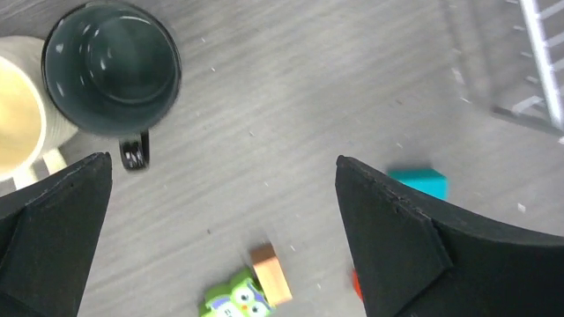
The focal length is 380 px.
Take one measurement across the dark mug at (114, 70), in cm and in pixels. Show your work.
Physical size ≈ 8.9 cm
Opposite edges: (57, 22), (165, 114)
Apparent size = sqrt((165 - 57)^2 + (114 - 22)^2) = 142 px
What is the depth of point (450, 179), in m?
0.389
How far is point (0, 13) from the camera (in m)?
0.312
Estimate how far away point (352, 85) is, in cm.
35.5
